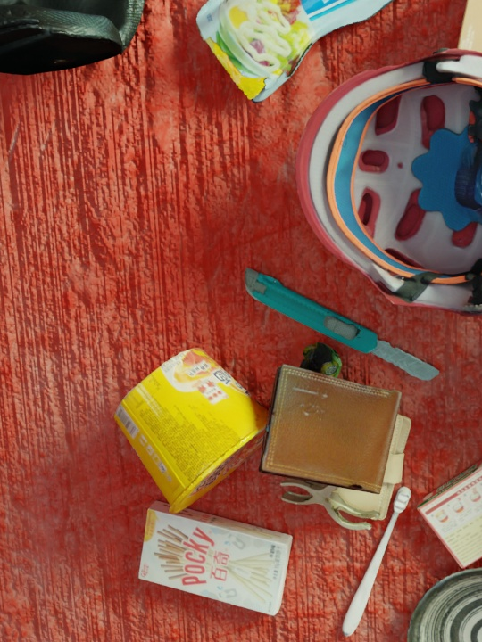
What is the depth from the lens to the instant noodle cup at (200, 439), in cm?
79.4
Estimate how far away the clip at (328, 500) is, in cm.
80.3
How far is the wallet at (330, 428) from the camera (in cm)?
75.2
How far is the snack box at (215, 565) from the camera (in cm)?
87.1
